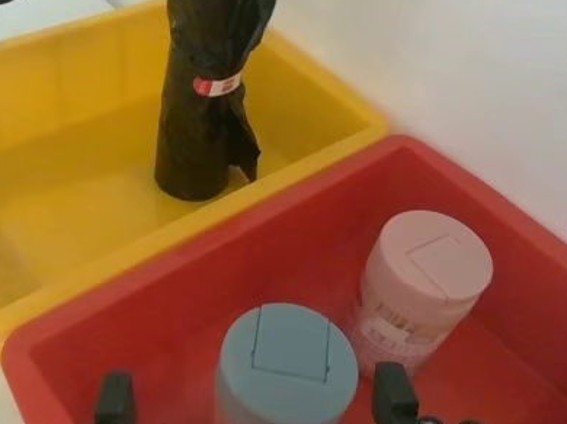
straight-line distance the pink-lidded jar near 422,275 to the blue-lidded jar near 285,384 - 80 millimeters.
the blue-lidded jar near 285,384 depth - 190 millimeters.
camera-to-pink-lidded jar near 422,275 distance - 238 millimeters.
